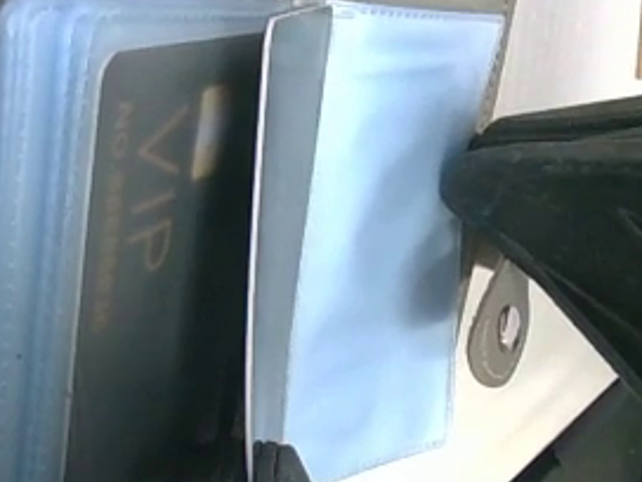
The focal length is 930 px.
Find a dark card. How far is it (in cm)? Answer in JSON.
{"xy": [173, 157], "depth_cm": 11.9}
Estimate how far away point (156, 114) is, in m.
0.11
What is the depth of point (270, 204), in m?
0.14
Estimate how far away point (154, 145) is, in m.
0.12
